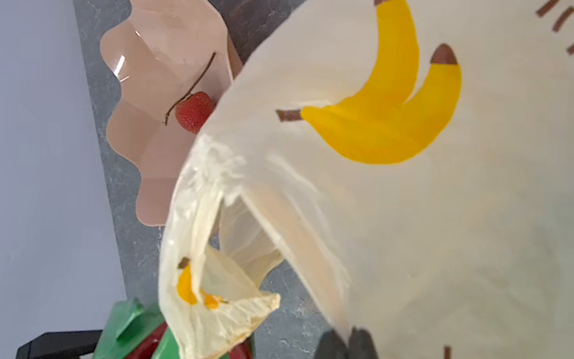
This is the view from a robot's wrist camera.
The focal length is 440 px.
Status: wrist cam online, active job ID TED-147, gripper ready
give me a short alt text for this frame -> Banana-print bag beside a pink dish
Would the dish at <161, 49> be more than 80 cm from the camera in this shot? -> No.
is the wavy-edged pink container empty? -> No
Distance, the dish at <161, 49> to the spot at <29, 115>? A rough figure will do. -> Approximately 36 cm.
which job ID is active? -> TED-147
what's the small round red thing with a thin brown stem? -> a strawberry, maybe a fake one
